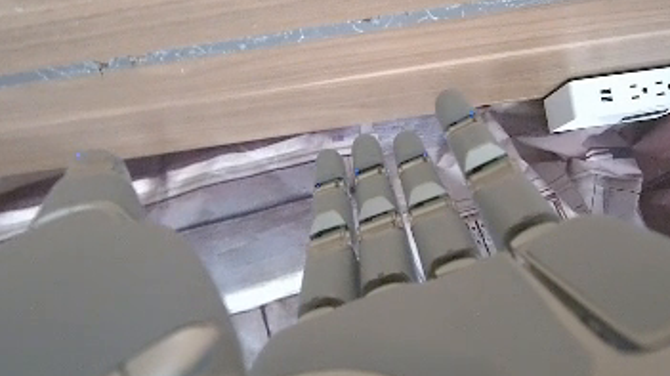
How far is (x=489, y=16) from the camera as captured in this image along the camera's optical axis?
1.036ft

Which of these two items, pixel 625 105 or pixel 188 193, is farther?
pixel 188 193

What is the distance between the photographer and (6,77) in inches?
12.59

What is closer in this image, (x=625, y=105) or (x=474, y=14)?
(x=474, y=14)

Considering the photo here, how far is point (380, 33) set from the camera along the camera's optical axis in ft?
1.058

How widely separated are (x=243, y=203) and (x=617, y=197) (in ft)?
1.626

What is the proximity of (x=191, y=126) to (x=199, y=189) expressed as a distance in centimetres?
12.9

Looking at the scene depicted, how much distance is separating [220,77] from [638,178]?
0.515 meters

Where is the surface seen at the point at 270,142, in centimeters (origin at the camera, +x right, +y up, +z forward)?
(-9.0, 5.9, 59.9)

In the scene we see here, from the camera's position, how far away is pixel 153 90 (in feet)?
1.236

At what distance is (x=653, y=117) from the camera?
522mm

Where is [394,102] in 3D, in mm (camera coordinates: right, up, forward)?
(70, 92, 493)

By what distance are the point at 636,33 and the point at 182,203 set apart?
1.821ft

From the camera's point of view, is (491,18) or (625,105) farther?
(625,105)

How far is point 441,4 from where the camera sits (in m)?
0.291

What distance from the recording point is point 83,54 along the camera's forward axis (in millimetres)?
299

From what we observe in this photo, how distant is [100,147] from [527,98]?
1.775 ft

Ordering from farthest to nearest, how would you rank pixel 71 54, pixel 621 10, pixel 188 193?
pixel 188 193
pixel 621 10
pixel 71 54

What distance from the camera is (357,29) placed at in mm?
312

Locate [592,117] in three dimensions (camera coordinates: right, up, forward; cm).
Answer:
(30.6, 7.7, 49.3)

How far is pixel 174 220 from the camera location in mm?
602

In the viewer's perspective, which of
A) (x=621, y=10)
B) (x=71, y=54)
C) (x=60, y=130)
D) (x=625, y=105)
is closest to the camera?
(x=71, y=54)

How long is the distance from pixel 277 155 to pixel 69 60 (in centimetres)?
31.7
